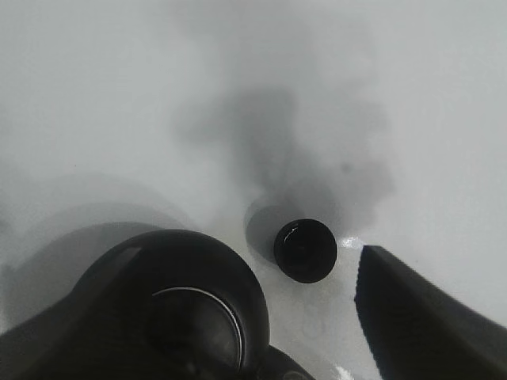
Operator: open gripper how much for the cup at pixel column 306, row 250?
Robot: Best guess: 2in.
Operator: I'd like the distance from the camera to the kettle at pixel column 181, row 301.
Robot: The camera is 10in from the kettle at pixel column 181, row 301.
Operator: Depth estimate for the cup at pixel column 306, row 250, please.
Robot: Estimated at 14in.
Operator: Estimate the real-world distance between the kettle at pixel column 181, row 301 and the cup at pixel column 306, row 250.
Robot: Best guess: 6in.
